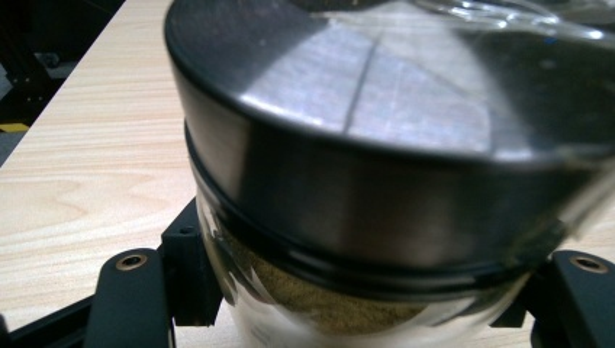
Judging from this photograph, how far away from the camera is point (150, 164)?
0.588ft

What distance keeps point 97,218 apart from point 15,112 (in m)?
1.220

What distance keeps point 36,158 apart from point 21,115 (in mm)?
1156

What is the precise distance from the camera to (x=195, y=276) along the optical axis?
0.245 ft

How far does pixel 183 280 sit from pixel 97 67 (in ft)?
0.846

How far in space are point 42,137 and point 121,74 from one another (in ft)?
0.275

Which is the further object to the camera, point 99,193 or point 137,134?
point 137,134

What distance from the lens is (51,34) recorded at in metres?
1.014

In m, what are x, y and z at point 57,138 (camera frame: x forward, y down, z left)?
(0.192, -0.022, 0.154)

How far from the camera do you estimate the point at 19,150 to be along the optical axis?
7.22 inches

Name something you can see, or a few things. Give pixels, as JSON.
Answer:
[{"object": "dark-lidded spice jar", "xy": [363, 181]}]

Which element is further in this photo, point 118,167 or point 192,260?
point 118,167

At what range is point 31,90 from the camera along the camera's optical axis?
1.010 metres

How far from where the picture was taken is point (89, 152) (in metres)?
0.184

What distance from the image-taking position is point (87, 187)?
0.165 m

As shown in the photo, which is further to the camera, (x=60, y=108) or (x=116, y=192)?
(x=60, y=108)

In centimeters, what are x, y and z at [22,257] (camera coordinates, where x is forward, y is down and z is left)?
(13.6, 3.6, 12.4)

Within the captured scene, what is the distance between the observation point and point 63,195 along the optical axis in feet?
0.528
